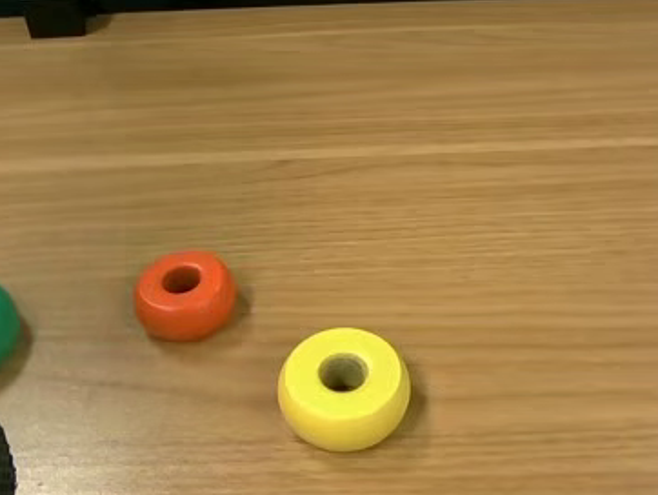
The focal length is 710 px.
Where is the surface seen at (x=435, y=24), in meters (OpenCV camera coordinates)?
(0.084, -0.176, 0.545)

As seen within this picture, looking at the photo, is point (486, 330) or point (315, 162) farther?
point (315, 162)

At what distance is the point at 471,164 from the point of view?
39.7 cm

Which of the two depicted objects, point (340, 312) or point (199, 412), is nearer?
point (199, 412)

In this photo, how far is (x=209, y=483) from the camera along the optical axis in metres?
0.256

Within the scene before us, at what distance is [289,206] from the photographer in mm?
376

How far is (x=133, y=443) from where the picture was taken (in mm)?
270

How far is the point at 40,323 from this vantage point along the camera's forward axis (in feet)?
1.052

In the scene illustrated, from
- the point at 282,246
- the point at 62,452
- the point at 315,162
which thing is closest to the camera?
the point at 62,452

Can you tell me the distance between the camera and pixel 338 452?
0.262 m

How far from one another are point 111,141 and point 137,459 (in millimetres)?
233

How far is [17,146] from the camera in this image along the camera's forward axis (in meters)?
0.436

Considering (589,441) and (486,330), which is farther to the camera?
(486,330)

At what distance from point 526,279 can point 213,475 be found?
16.2 cm

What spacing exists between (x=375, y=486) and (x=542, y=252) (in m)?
0.147

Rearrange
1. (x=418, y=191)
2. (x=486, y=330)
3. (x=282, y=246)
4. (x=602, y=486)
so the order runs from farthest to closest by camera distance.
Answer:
(x=418, y=191) > (x=282, y=246) > (x=486, y=330) > (x=602, y=486)

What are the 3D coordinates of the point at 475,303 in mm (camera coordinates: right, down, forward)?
(65, 24, 315)

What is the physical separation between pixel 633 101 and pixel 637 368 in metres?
0.227

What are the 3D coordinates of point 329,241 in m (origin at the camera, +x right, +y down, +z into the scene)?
(0.001, -0.004, 0.353)

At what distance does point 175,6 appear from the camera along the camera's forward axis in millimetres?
657

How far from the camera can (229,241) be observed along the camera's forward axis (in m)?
0.357

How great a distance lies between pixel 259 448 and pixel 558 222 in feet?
0.620

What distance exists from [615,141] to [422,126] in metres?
0.114
